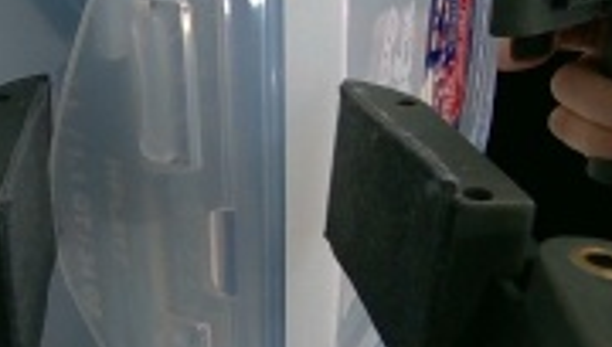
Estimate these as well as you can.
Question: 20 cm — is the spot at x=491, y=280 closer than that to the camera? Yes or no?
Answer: yes

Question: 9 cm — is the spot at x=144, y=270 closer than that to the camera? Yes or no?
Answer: no

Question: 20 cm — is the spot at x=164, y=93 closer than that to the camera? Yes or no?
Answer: yes

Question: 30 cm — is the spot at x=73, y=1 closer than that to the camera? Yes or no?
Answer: yes

